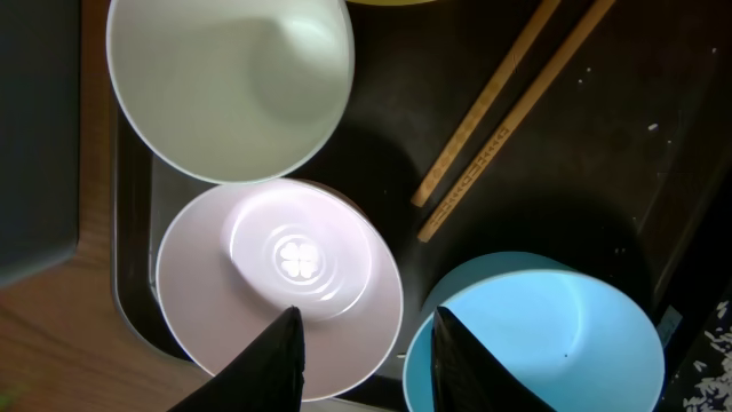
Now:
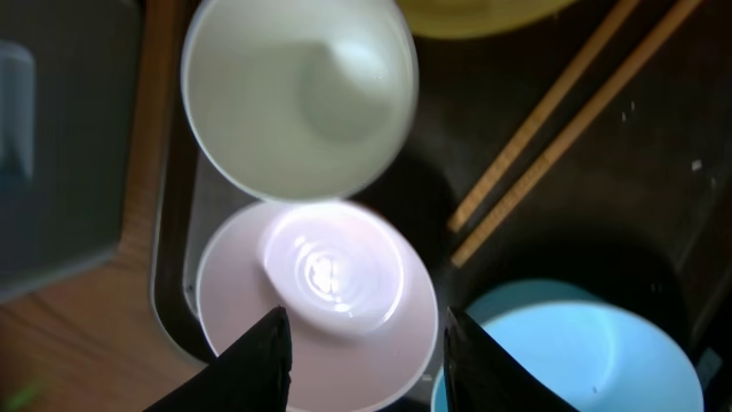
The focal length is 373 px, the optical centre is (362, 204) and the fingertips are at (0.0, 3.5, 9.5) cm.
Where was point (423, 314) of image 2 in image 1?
[390, 292]
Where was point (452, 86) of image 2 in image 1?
[406, 57]
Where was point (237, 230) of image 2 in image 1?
[195, 216]
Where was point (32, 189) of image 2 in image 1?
out of view
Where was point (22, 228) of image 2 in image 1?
out of view
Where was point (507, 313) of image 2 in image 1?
[476, 284]
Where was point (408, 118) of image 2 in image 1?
[346, 87]
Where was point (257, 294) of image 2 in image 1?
[225, 284]
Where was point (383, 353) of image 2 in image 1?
[356, 334]
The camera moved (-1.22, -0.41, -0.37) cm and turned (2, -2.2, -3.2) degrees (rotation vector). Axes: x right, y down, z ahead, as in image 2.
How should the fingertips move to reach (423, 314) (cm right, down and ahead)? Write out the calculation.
Same point in image 1: (390, 292)
Lens distortion: small
Without the rotation = (390, 292) rotated by (-2, 2.2, 3.2) degrees = (399, 308)
Shift in x = 399 - 423 = -24 px
Pixels from centre = 399 - 362 = 37 px
Depth = (focal length * move right - pixels from centre * move ahead) / shift = (373 * (-1.22) - 37 * (-0.37)) / (-24) = (-455.06 - (-13.69)) / (-24) = -441.37 / (-24) = 18.4 cm
Right of the camera = (x - centre x) * depth / focal length = (423 - 362) * 18.4 / 373 = 3.0 cm
Down from the camera = (y - centre y) * depth / focal length = (314 - 204) * 18.4 / 373 = 5.4 cm
From the fingertips = (right, down, depth) - fingertips = (3.0, 5.4, 18.4) - (0.0, 3.5, 9.5) = (3.0, 1.9, 8.9) cm
Between the fingers? no
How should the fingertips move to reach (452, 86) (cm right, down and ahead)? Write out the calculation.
Same point in image 1: (406, 57)
Lens distortion: small
Without the rotation = (406, 57) rotated by (-2, 2.2, 3.2) degrees = (428, 74)
Shift in x = 428 - 452 = -24 px
Pixels from centre = 428 - 362 = 66 px
Depth = (focal length * move right - pixels from centre * move ahead) / shift = (373 * (-1.22) - 66 * (-0.37)) / (-24) = (-455.06 - (-24.42)) / (-24) = -430.64 / (-24) = 17.9 cm
Right of the camera = (x - centre x) * depth / focal length = (452 - 362) * 17.9 / 373 = 4.3 cm
Down from the camera = (y - centre y) * depth / focal length = (86 - 204) * 17.9 / 373 = -5.7 cm
From the fingertips = (right, down, depth) - fingertips = (4.3, -5.7, 17.9) - (0.0, 3.5, 9.5) = (4.3, -9.2, 8.4) cm
Between the fingers? no
